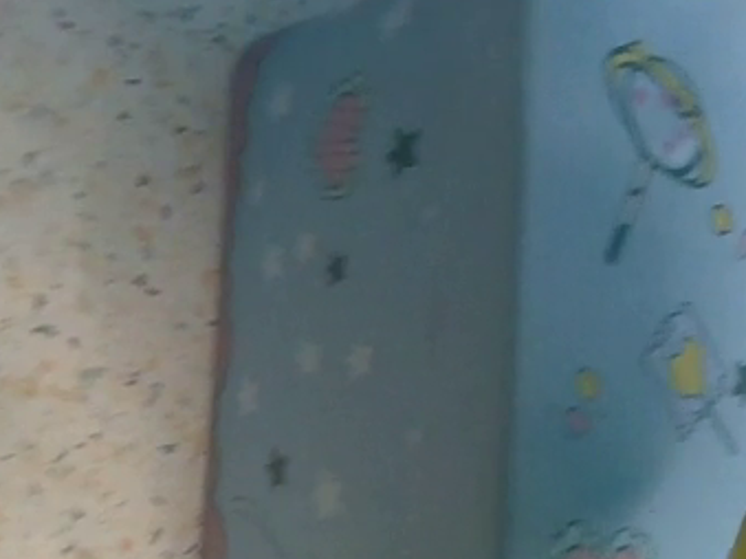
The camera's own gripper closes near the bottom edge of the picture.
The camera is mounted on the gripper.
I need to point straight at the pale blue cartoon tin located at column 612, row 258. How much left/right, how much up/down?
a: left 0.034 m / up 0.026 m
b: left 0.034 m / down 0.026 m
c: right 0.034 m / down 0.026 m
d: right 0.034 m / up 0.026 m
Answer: d
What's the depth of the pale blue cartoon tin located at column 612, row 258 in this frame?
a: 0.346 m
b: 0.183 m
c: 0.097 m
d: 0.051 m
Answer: c
